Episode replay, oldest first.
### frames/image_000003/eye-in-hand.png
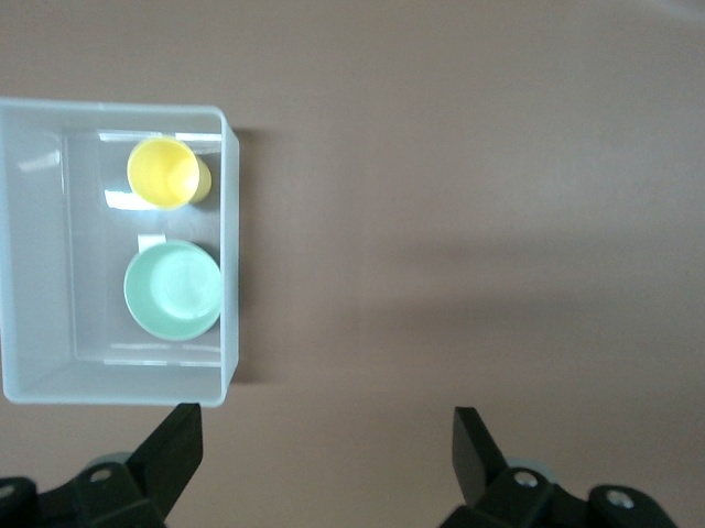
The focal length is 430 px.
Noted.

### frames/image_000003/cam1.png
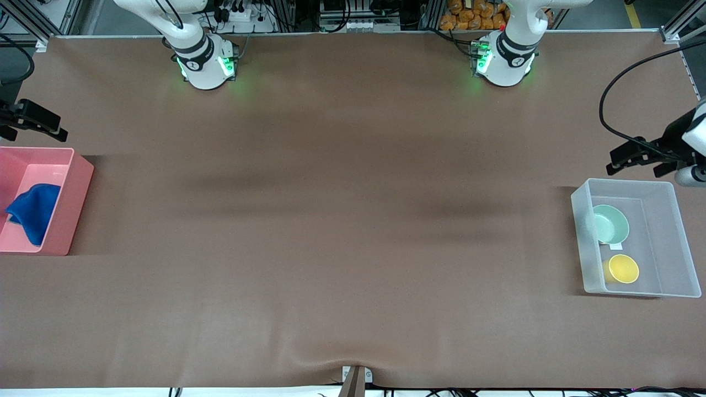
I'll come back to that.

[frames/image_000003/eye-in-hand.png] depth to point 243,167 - 0.541 m
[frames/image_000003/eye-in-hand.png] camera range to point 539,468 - 0.597 m
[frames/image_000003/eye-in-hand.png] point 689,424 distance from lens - 0.600 m
